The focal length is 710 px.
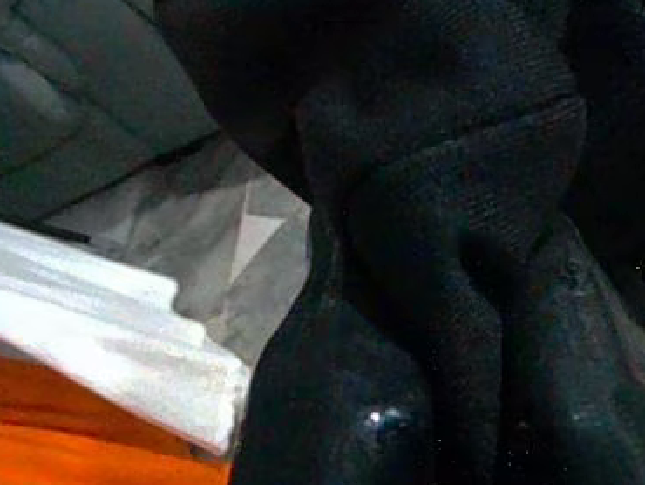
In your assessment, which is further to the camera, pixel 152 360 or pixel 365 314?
pixel 152 360

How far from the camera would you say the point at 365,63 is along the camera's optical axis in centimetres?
6.7

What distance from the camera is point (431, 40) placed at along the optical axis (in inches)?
2.44

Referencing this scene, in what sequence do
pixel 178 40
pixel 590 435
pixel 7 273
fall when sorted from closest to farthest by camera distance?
pixel 590 435 → pixel 178 40 → pixel 7 273

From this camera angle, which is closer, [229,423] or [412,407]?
[412,407]

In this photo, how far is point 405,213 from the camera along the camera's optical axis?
6.0cm

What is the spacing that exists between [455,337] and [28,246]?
842 millimetres

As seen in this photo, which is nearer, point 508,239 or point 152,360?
point 508,239

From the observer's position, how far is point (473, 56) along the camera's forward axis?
0.061 metres

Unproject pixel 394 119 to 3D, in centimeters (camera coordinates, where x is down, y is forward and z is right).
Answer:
(-1.1, 6.3, 0.7)

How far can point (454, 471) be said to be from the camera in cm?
6.2

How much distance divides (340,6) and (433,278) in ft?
0.091

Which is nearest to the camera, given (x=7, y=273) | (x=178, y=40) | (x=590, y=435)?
(x=590, y=435)

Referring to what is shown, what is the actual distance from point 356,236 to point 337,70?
0.058ft

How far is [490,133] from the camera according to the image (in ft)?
0.198

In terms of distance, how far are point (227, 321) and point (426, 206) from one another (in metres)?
1.153

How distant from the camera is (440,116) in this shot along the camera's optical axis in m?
0.061

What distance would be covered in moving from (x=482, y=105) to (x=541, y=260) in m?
0.016

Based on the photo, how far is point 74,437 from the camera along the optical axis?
0.727 m

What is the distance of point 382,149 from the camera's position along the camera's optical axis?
0.062 m

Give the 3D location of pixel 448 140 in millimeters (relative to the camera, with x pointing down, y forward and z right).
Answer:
(-9, 60, 11)

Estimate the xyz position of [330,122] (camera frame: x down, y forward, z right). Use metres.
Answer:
(-0.012, 0.069, 0.001)
